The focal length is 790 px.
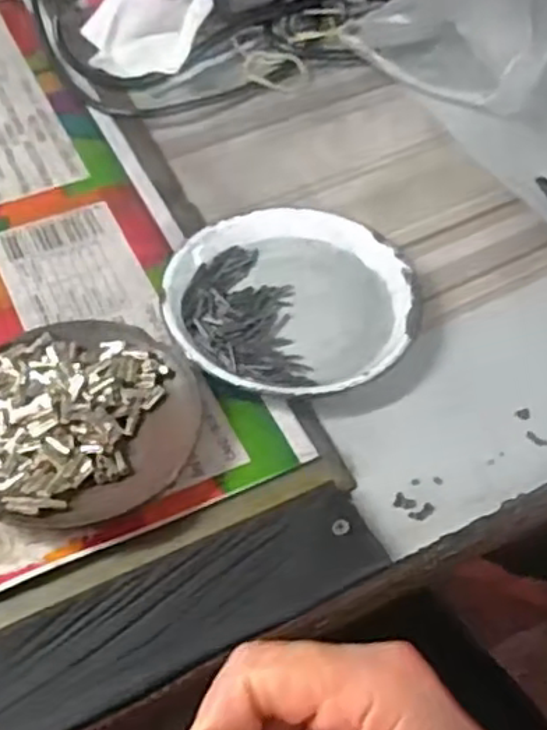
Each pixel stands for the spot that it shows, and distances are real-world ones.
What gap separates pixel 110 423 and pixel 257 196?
0.645 feet

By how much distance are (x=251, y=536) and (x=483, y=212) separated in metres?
0.266

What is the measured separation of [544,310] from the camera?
17.25 inches

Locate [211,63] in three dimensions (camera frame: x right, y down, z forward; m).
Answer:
(-0.041, -0.204, 0.587)

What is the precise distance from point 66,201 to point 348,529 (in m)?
0.277

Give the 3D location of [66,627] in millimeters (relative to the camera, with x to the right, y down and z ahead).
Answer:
(-84, 107, 315)

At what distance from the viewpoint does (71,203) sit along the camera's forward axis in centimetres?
49.9

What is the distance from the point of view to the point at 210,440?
1.259 ft

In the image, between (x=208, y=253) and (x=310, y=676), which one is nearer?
(x=310, y=676)

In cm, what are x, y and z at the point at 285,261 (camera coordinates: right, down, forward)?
(0.8, -5.6, 46.1)

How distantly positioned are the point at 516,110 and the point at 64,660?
452mm

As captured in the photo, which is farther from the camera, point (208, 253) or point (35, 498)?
point (208, 253)

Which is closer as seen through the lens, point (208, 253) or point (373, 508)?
point (373, 508)

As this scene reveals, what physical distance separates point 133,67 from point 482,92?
237 mm

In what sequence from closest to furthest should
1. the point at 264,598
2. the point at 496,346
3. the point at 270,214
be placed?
the point at 264,598 → the point at 496,346 → the point at 270,214

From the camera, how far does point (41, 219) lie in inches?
19.18

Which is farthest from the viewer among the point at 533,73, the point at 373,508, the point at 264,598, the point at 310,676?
the point at 533,73

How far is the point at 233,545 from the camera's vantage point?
34.3cm

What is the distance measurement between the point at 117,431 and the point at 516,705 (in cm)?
35.4

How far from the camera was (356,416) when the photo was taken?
395 mm

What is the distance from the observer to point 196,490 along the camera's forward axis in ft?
1.195

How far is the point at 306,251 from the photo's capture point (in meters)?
0.466

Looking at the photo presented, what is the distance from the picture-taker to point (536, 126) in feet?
1.795
